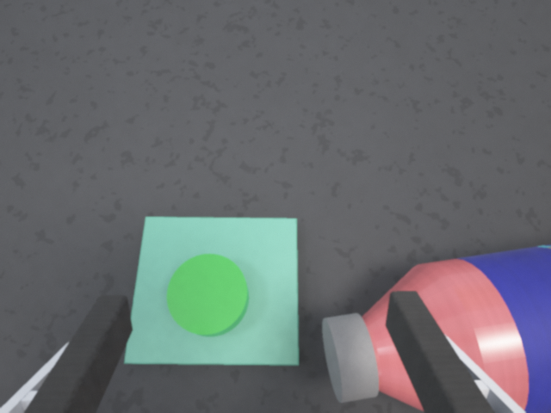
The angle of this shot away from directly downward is 22°.
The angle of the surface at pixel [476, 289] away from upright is 60°.
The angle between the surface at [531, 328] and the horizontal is 0°.
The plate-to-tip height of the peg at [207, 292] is 0.015 meters.
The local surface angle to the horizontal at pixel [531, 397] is 41°.
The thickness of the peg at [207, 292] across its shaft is 0.034 meters.
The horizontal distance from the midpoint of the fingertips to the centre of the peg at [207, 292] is 0.028 meters.
